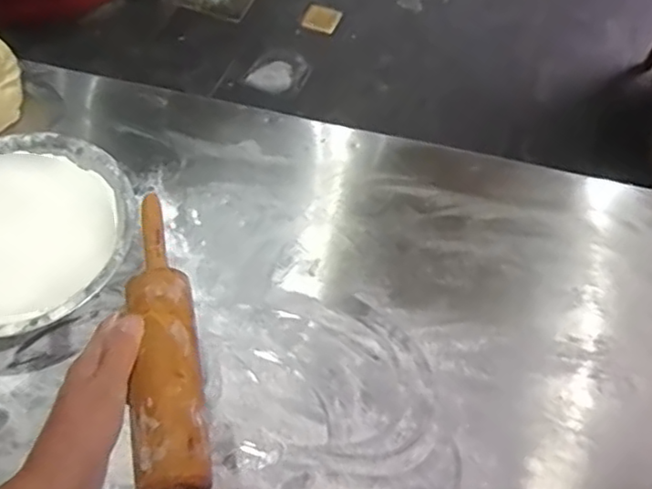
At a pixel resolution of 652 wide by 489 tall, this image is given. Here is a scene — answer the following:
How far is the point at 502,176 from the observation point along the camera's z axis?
3.000 ft

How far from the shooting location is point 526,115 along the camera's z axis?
198.1 cm

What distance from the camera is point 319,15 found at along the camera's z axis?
2245 millimetres

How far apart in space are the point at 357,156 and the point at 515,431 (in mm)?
414

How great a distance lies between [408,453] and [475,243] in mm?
292

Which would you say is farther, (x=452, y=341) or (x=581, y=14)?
(x=581, y=14)

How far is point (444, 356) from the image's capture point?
2.604 ft

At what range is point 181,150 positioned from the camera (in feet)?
3.071

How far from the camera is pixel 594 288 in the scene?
863mm

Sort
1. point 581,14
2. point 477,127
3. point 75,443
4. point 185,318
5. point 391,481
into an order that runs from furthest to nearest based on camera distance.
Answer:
point 581,14, point 477,127, point 391,481, point 185,318, point 75,443

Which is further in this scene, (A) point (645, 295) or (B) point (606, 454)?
(A) point (645, 295)

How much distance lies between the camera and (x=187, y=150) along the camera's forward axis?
93.3 centimetres

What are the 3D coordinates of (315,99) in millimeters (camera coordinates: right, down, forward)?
(-36, -464, 2069)

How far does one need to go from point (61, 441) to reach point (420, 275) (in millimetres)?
519

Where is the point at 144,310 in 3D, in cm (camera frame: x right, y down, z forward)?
(-13.9, 5.0, 49.7)

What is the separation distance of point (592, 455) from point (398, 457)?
217 millimetres

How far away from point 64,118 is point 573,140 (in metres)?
1.435

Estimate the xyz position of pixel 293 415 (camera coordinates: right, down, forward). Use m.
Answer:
(-0.038, 0.192, 0.749)

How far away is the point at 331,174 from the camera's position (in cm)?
91.7

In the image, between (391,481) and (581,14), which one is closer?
(391,481)

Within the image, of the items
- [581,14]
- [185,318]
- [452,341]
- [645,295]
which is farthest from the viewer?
[581,14]

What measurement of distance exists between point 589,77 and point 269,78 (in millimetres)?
1009

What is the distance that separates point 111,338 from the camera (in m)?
0.484
